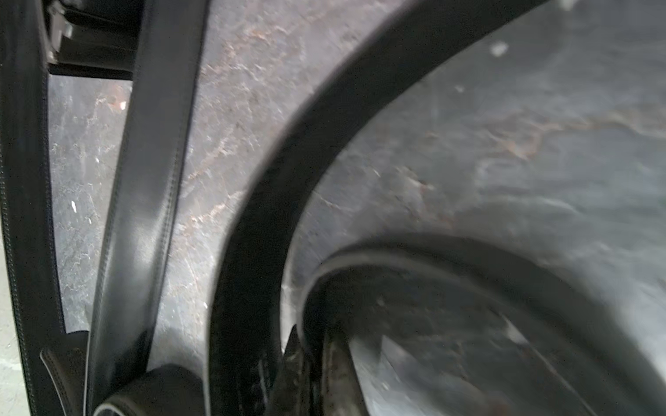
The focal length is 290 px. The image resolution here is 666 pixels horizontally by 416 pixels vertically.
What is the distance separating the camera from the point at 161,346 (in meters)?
0.182

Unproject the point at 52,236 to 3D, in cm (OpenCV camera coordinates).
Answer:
(-26.9, 2.5, 27.1)

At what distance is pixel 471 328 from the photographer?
84mm

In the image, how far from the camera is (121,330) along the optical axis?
0.165 metres

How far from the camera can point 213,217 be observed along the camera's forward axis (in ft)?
0.445

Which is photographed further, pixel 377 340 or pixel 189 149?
pixel 189 149

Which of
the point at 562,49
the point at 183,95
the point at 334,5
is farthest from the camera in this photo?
the point at 183,95

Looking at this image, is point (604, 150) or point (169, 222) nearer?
point (604, 150)

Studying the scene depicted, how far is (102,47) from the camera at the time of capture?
0.400 feet

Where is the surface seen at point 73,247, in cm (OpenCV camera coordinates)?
(-22.5, 3.1, 24.7)

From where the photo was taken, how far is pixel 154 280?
16.3cm

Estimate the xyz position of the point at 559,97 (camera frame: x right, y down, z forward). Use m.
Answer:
(0.049, -0.023, 0.065)

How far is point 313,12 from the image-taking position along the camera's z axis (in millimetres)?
92

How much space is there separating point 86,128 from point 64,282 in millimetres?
158

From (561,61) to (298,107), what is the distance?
7.2 cm

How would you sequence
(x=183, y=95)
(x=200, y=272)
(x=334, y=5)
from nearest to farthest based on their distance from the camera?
(x=334, y=5) < (x=183, y=95) < (x=200, y=272)

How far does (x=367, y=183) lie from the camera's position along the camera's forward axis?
93 mm

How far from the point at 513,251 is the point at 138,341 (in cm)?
19.8

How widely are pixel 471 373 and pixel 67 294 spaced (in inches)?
13.45

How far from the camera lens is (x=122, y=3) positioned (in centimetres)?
11.9

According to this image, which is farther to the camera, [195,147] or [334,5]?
[195,147]

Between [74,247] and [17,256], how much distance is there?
6.5 centimetres

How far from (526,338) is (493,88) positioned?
57mm
